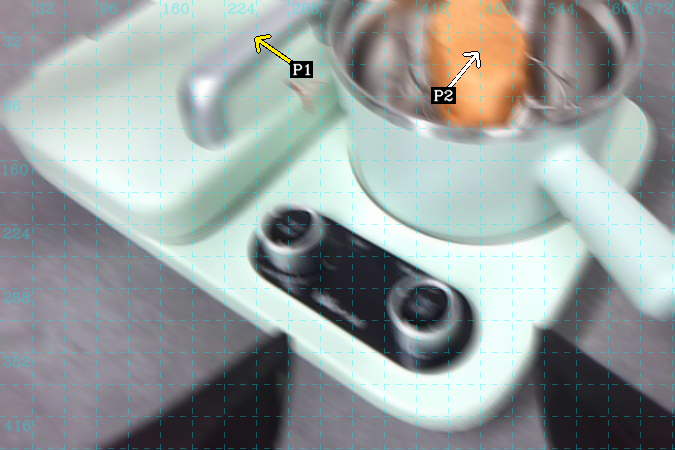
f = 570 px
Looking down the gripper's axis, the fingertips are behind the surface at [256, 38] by 230 mm.
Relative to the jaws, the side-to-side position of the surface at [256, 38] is 86 mm to the left.
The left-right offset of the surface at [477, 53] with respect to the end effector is 34 mm to the right.
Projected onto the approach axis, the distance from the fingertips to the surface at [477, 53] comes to 195 mm.
